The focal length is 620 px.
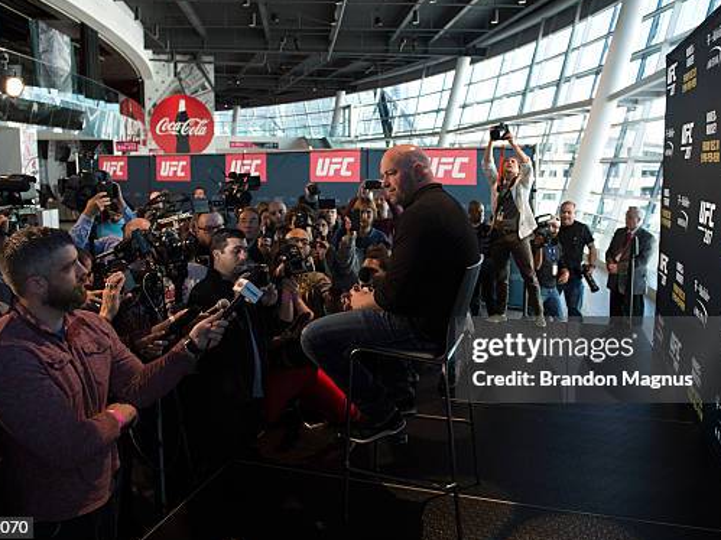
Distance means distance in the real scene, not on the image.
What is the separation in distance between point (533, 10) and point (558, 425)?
44.1 ft

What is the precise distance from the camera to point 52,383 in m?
1.72

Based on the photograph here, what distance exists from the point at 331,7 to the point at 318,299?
44.4 ft

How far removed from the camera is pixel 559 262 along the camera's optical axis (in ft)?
20.5

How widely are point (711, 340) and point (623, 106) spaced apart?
8585 millimetres

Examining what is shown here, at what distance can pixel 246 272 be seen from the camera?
284cm

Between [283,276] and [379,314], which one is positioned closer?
[379,314]

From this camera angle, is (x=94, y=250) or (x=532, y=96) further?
(x=532, y=96)

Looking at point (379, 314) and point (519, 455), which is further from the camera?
point (519, 455)

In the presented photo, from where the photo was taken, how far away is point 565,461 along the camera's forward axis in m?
3.26

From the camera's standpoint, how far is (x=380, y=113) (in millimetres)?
26292

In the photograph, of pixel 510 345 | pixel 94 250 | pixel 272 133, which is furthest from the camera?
pixel 272 133

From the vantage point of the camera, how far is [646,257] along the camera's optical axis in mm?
5705

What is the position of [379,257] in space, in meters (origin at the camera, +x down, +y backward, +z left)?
(-0.08, -4.14, -0.13)

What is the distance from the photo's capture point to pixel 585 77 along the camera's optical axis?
12.4 m

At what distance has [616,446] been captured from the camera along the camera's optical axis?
3.43 m

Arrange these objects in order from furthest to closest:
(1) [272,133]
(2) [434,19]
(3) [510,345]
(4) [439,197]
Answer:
1. (1) [272,133]
2. (2) [434,19]
3. (3) [510,345]
4. (4) [439,197]

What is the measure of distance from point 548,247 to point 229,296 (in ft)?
13.7

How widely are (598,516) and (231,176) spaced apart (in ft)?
14.9

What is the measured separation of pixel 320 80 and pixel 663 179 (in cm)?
2369

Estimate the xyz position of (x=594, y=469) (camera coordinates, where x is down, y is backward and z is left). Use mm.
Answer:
(1028, -3165, -1203)

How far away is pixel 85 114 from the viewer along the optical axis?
14058 millimetres

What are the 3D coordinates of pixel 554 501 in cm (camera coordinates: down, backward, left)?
(107, -285, -89)
